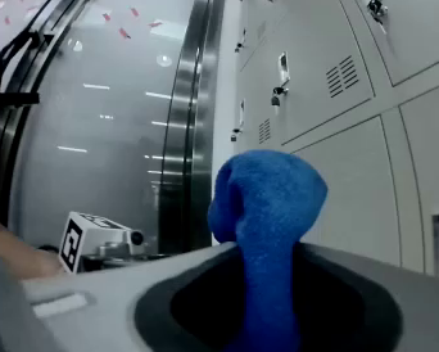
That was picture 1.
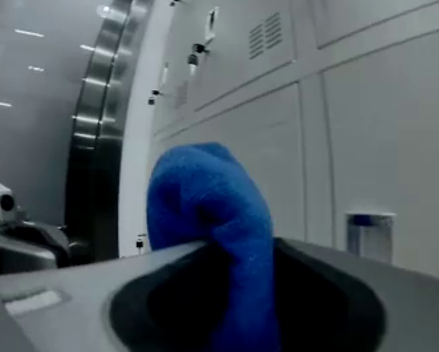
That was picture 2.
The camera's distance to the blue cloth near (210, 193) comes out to 0.096m.
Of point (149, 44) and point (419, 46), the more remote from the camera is point (149, 44).
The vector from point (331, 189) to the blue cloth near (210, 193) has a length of 0.137m.
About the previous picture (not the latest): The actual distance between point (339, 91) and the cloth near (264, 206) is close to 0.313m.
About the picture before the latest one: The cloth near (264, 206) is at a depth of 0.093m.
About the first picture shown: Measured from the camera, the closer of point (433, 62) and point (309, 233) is point (433, 62).
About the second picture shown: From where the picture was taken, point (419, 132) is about 0.109m away.
